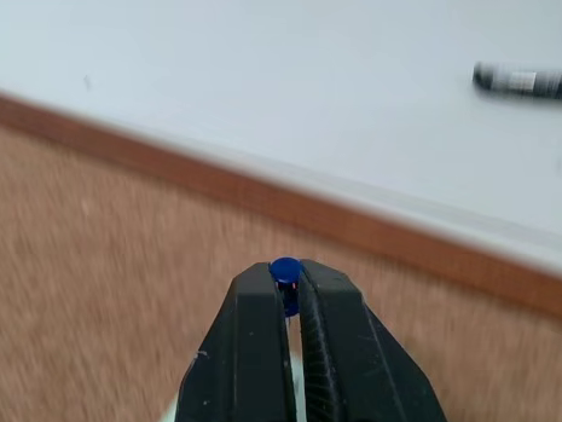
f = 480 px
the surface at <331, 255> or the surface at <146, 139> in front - The surface at <331, 255>
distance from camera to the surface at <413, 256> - 15 cm
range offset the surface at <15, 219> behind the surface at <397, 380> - 9 cm
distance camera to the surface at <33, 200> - 16 cm
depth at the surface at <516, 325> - 13 cm
